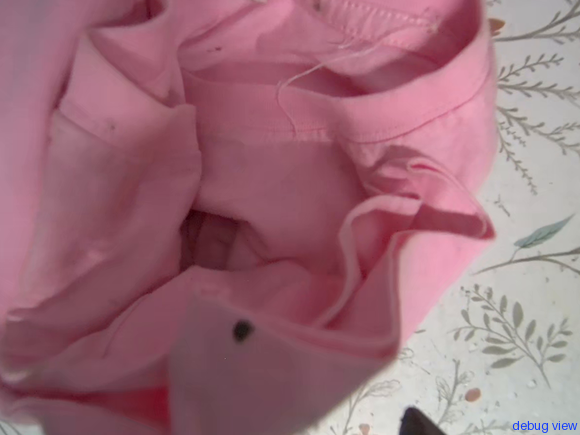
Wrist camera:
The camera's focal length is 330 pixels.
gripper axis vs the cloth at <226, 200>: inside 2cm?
No.
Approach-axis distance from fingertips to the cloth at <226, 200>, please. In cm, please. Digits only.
9.0
